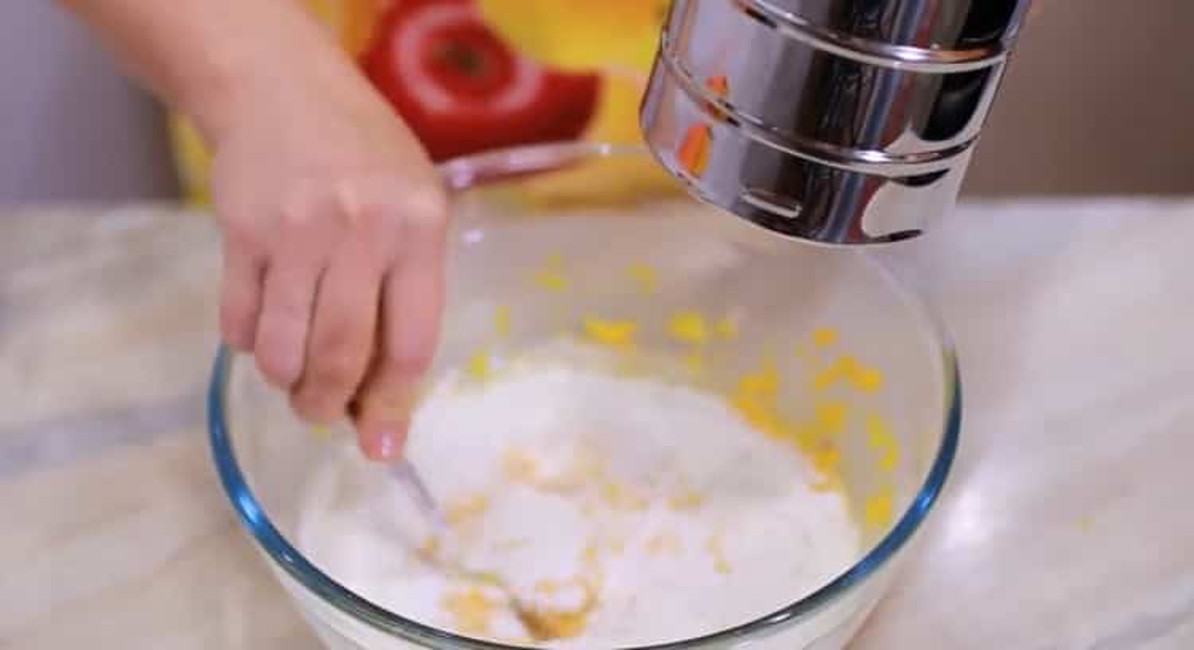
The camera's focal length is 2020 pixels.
[request] How far is it from the metal spoon located at x=454, y=566 over to the point at x=608, y=268? Report lengths in inches. Digits only.
[reply] 6.6
[request] What depth does the camera see the metal spoon located at x=454, y=566 at? Report lengths in inches. Digits only.
[reply] 26.4
[request] How far does the point at x=608, y=268 lie from the point of view of this shot? Report lengths in inches. Digits only.
[reply] 31.2
[request] In this picture, how far from the camera is the point at x=171, y=262? Report lengths in inches. Digits only.
[reply] 32.8
[request] From where this photo was taken, how far away is the point at x=54, y=545? Report lengths in inches. Digits only.
[reply] 27.2
[request] Using depth, how far is the point at x=171, y=262 from the point at x=54, y=545? Report lengths in inches. Digits only.
[reply] 6.8
[request] What depth would a depth sensor at the camera report for the point at x=316, y=520? Report lengths in inches. Digits only.
[reply] 26.9
